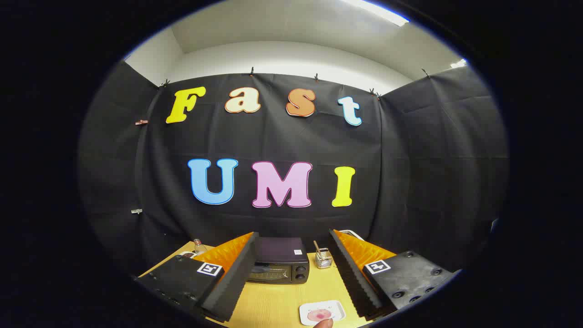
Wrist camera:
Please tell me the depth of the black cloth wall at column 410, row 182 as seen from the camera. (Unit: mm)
About 745 mm from the camera.
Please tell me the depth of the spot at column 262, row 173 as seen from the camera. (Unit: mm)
About 757 mm from the camera.
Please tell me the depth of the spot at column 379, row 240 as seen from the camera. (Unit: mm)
About 812 mm from the camera.
